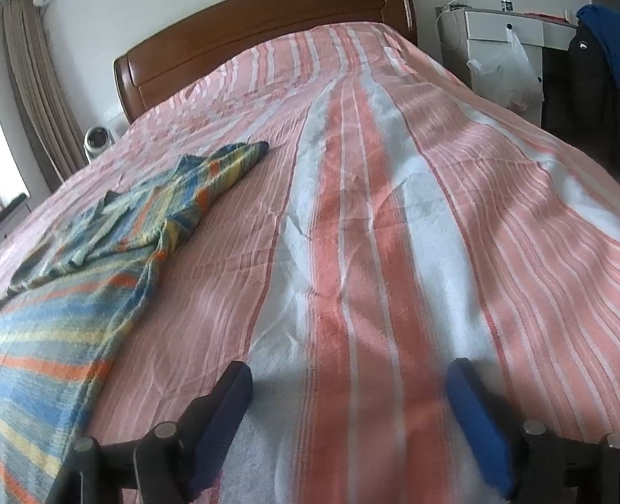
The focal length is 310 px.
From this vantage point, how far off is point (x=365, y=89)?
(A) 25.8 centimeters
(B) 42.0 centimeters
B
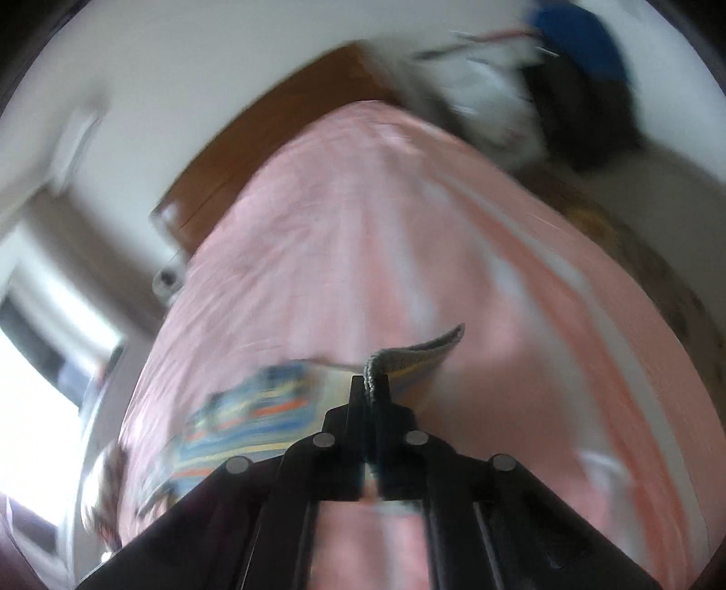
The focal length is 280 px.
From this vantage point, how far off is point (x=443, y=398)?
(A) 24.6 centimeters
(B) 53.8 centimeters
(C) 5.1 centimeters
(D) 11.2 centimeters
A
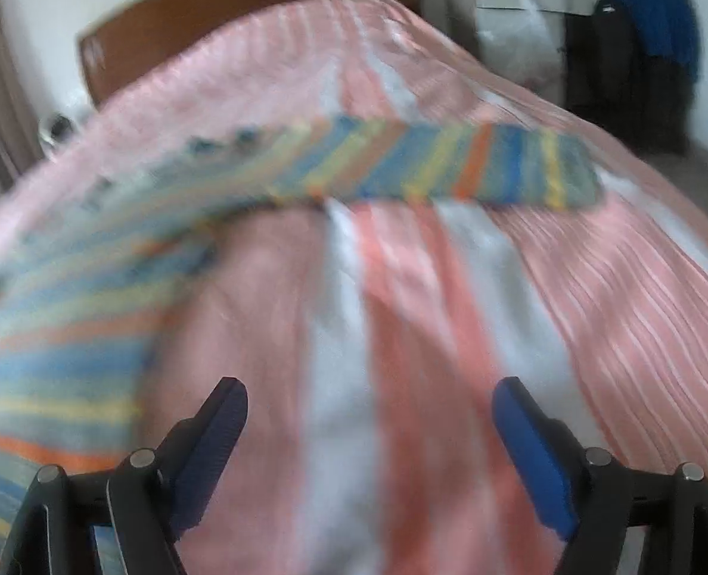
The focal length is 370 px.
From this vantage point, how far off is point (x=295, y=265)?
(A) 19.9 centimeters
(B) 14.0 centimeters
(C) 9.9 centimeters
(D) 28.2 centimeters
A
